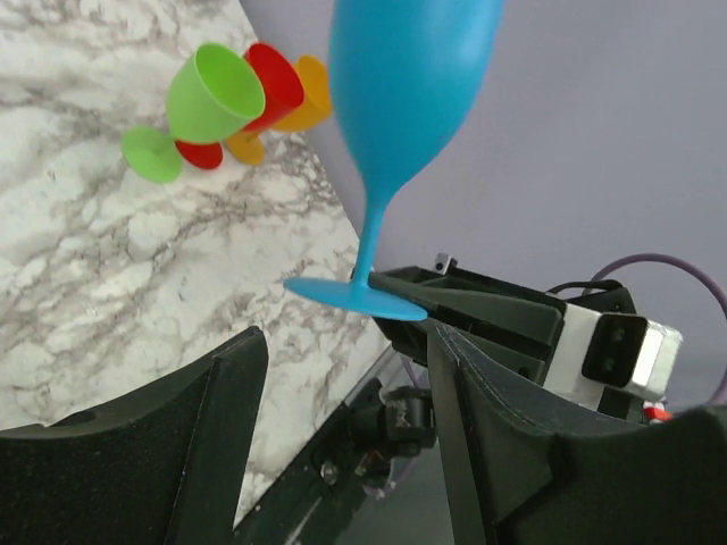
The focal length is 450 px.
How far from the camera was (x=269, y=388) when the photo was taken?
0.576m

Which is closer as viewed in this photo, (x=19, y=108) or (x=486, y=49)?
(x=486, y=49)

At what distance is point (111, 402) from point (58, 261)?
42.2cm

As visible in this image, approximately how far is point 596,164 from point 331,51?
59.0cm

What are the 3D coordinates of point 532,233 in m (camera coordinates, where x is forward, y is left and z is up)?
(0.744, -0.276, 0.076)

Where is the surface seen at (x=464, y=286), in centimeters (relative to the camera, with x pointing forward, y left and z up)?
(29.3, -6.3, -0.5)

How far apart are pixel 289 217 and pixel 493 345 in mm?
507

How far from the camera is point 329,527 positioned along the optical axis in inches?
22.75

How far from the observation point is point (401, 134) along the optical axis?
20.2 centimetres

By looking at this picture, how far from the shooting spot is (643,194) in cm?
65.5

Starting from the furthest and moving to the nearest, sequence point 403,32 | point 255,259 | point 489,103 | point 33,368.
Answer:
1. point 489,103
2. point 255,259
3. point 33,368
4. point 403,32

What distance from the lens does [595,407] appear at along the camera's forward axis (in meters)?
0.255

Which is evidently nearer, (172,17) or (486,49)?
(486,49)

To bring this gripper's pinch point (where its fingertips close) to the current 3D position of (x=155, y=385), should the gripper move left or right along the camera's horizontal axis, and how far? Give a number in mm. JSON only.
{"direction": "left", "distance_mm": 37}

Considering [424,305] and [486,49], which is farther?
[424,305]

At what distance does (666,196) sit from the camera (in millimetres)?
643

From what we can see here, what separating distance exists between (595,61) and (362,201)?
440mm

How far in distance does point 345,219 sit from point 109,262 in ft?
1.466

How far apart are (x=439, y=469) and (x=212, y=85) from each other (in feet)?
2.354

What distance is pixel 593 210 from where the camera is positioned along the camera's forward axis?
2.270ft

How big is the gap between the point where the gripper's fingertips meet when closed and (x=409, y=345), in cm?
15.9

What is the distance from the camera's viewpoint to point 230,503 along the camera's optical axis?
0.351 ft

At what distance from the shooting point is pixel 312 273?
0.713 meters

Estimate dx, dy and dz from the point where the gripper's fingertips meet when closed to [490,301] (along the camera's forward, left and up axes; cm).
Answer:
(11.4, -8.0, 0.5)

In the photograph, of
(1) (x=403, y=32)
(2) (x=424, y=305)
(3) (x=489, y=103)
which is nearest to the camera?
(1) (x=403, y=32)

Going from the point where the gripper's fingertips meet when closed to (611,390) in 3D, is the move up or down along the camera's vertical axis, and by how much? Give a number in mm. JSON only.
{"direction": "down", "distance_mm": 44}

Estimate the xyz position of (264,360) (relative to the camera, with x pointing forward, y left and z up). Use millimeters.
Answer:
(142, 33, -26)
